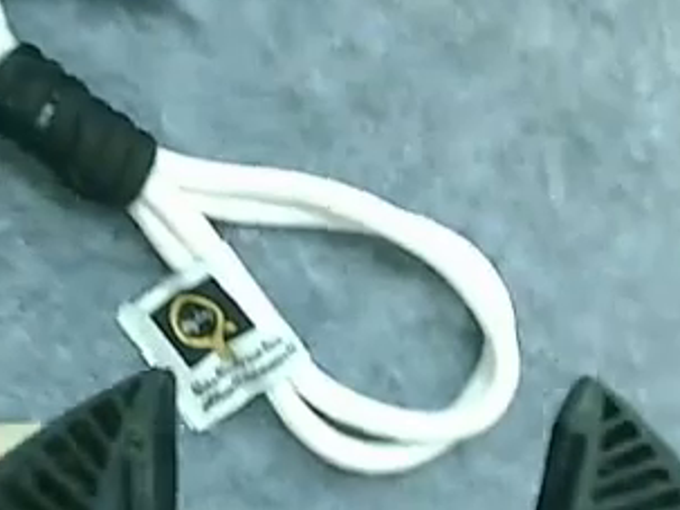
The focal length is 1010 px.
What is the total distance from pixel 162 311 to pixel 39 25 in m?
0.060

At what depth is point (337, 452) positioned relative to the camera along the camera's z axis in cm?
20.8

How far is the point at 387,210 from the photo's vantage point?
196 mm

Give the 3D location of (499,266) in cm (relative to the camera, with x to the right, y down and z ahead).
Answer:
(3.1, 0.2, 20.5)

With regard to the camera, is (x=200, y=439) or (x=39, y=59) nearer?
(x=39, y=59)

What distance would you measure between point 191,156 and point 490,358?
72 mm

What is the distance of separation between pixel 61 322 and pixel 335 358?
0.055 m

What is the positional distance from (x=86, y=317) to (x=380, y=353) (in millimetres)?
59

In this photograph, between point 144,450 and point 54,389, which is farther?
point 54,389

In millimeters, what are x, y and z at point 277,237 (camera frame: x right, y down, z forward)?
(-12, -4, 198)

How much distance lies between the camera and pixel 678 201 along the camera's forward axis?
0.205 m

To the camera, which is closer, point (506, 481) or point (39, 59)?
point (39, 59)

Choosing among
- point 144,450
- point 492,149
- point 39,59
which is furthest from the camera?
point 492,149

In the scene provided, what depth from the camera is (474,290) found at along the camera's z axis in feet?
0.663

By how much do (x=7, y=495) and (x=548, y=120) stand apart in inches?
5.21

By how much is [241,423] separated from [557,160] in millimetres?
82

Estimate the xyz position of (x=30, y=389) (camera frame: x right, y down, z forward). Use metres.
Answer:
(-0.062, 0.027, 0.200)

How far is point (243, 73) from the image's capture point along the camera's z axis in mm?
189

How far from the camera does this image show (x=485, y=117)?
0.645 feet

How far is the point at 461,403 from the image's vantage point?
0.211 meters

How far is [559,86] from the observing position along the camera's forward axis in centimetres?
19.7

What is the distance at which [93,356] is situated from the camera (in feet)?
0.656

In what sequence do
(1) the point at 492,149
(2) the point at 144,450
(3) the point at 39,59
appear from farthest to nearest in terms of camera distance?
(1) the point at 492,149
(3) the point at 39,59
(2) the point at 144,450
